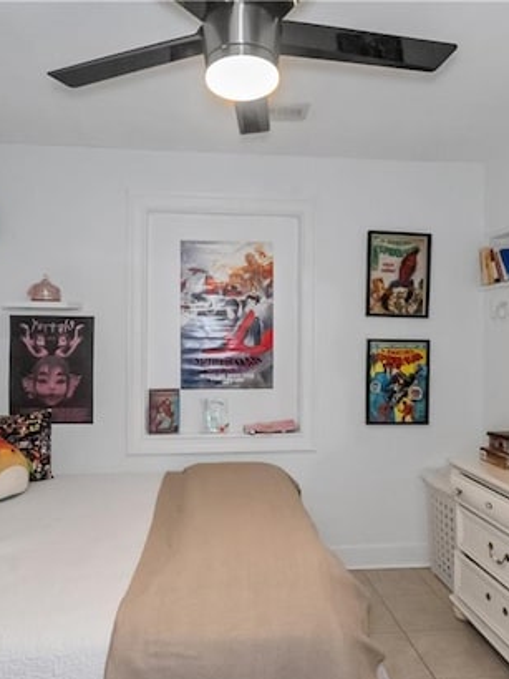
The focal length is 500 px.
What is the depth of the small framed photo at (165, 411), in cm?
296.1
